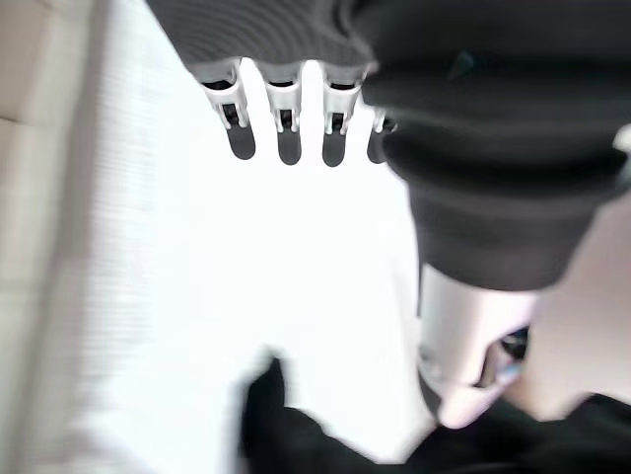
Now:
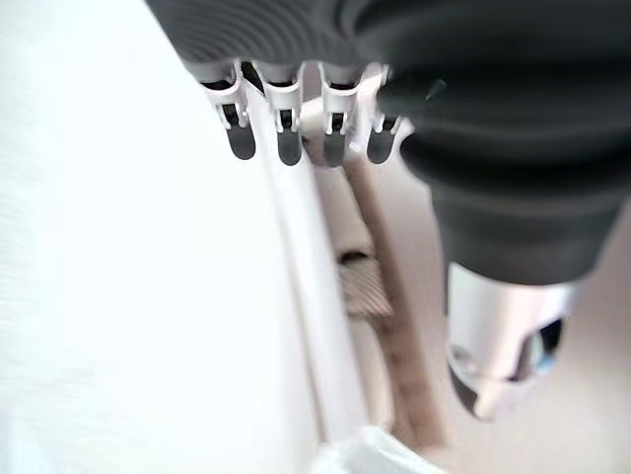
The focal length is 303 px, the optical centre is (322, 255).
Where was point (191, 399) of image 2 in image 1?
[315, 354]
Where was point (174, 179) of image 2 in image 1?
hidden
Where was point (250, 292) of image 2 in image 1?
[348, 259]
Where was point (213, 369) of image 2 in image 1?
[327, 329]
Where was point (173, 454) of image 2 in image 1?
[306, 401]
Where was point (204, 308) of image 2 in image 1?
[316, 272]
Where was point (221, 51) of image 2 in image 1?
on the gripper
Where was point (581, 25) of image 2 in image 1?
on the gripper
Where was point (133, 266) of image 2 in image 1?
[264, 232]
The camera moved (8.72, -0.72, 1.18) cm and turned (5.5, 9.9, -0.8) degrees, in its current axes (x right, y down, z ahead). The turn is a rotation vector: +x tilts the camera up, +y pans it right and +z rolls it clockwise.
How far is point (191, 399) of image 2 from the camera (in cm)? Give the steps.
Match in image 1: (315, 354)
Lens distortion: small
Corrected for the turn = (315, 354) rotated by (-5.5, -9.9, 0.8) degrees = (259, 389)
Disparity in x = 259 - 191 = 68 px
Pixels from centre = 259 - 322 = -63 px
Depth = (focal length * move right - pixels from centre * move ahead) / disparity = (303 * 8.72 - (-63) * 1.18) / 68 = (2642.16 - (-74.34)) / 68 = 2716.5 / 68 = 39.9 cm
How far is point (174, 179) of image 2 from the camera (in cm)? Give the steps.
Match in image 1: hidden, so can't triangulate
Estimated depth ≈ 49.0 cm
